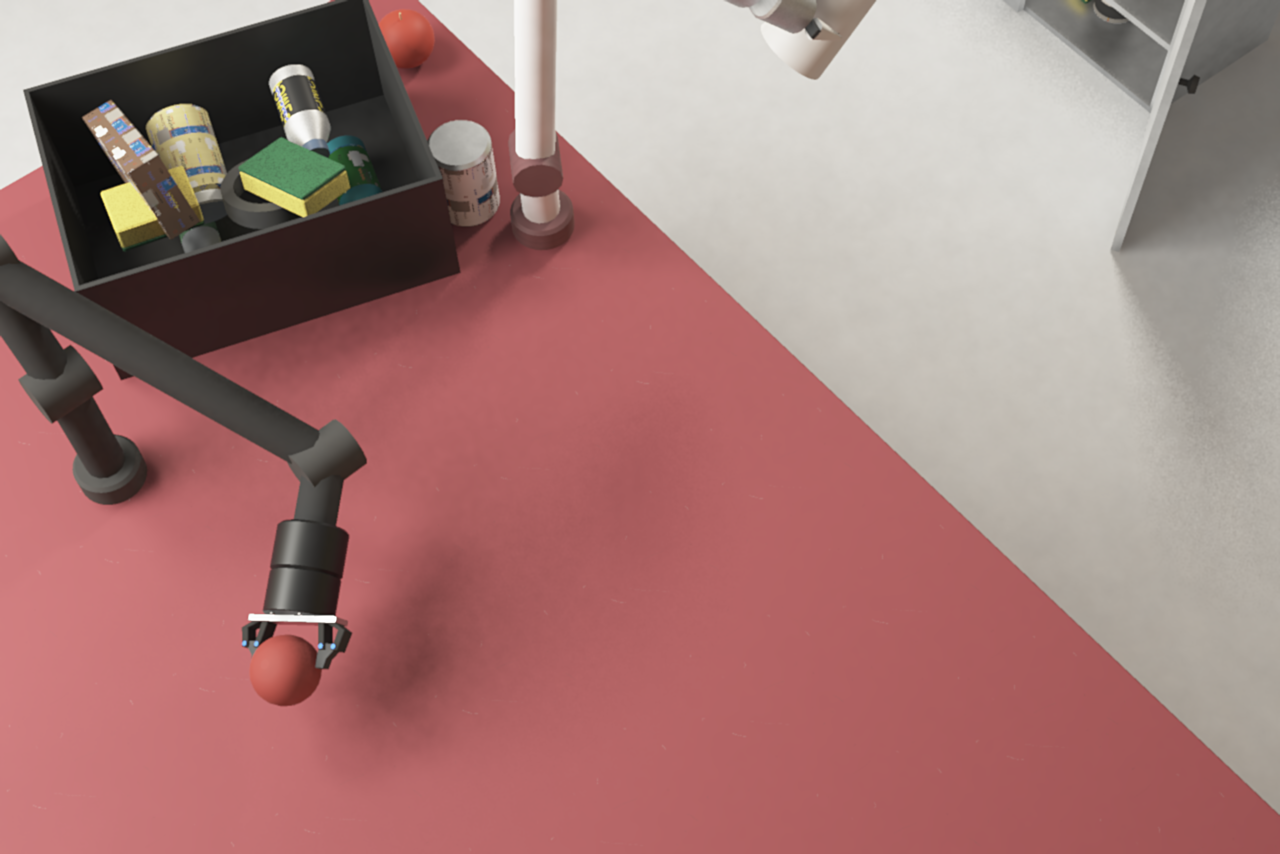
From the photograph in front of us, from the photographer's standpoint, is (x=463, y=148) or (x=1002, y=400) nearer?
(x=463, y=148)

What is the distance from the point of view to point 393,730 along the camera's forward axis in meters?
1.71

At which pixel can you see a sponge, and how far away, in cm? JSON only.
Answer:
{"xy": [294, 177], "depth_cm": 187.5}

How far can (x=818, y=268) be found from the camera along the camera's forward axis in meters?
2.76

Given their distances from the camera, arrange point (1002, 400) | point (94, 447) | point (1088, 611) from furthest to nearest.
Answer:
point (1002, 400)
point (1088, 611)
point (94, 447)

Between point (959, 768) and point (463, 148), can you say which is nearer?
point (959, 768)

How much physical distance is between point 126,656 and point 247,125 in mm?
692

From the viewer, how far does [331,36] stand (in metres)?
2.03

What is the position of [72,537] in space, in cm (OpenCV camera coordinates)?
(-60.2, 11.7, 183.1)

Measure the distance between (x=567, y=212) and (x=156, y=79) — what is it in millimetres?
497

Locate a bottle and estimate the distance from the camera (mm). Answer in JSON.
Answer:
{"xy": [301, 108], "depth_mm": 1943}

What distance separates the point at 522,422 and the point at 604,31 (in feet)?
4.41

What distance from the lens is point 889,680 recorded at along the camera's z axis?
1722mm

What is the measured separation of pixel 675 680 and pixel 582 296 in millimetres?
484

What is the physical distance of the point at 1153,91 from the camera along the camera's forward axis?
2921 millimetres

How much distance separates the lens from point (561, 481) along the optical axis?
1.85 meters

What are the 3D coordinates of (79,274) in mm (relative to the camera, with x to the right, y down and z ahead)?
(-594, -162, 1831)

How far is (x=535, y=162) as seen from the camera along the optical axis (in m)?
1.89

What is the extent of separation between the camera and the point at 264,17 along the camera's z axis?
3081mm
